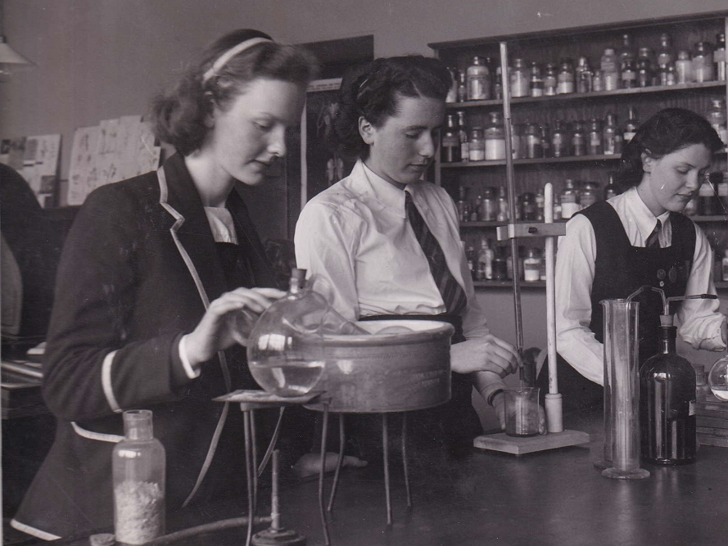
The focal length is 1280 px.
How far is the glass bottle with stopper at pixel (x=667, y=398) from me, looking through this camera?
Somewhere near 219.3 cm.

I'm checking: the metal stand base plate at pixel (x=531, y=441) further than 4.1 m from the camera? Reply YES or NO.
NO

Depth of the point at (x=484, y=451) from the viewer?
Its depth is about 229.7 cm.

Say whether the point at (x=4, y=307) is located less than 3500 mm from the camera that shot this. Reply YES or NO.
YES

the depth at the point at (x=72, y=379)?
I'd say 205.6 cm.

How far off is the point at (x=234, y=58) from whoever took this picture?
Looks like 221.0 cm.

